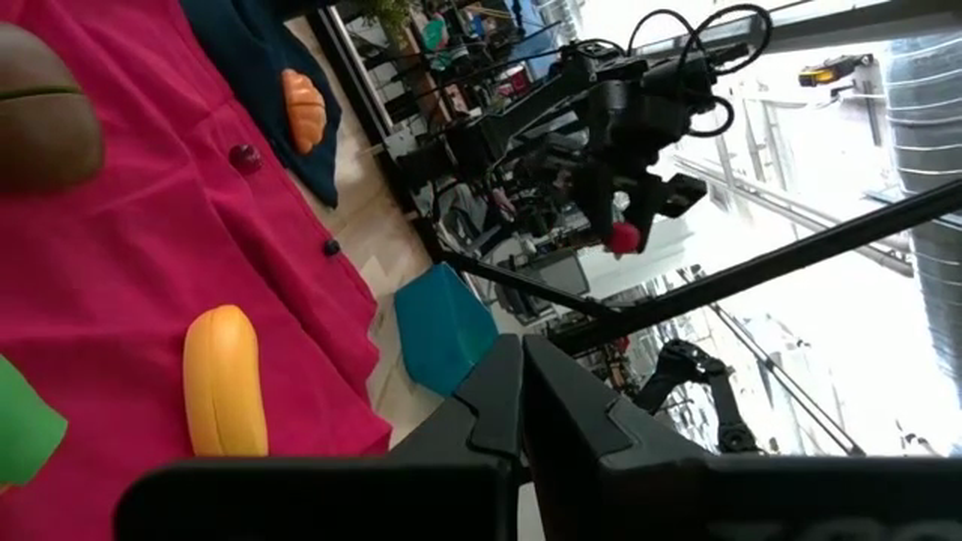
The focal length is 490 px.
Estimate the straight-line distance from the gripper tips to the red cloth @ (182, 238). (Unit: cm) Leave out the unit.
24.4
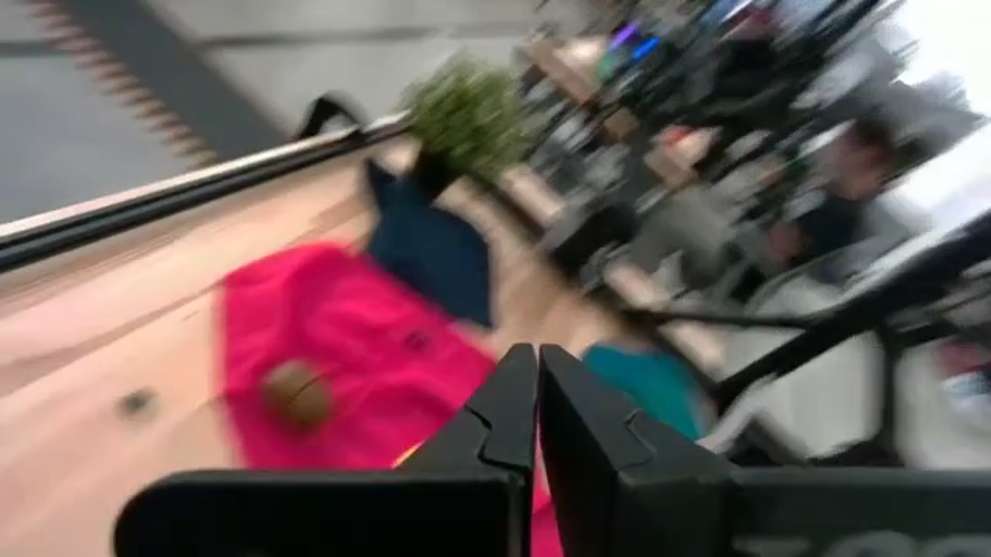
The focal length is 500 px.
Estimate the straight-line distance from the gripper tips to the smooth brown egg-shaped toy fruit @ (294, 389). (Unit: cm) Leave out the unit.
37.8
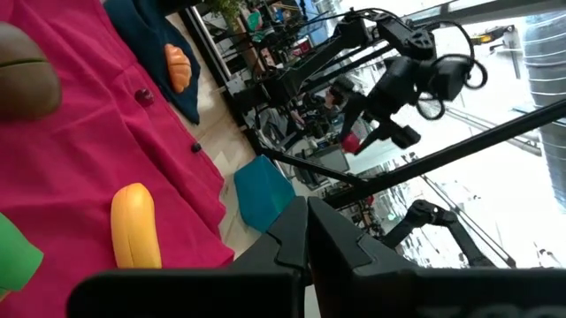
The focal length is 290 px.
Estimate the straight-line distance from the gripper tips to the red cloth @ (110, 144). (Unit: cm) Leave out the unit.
24.5
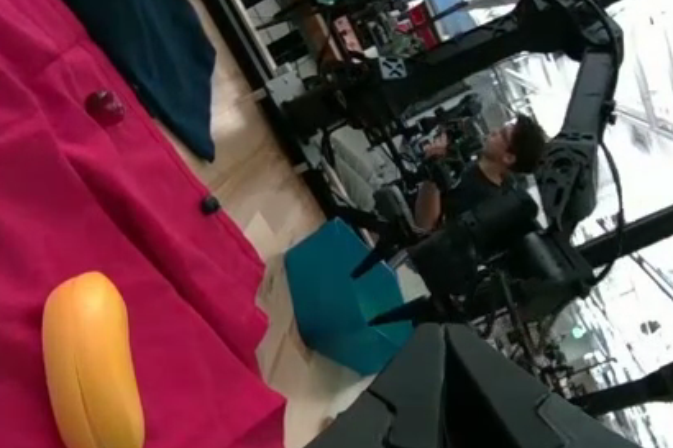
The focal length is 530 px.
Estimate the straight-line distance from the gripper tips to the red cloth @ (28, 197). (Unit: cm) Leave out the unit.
24.8
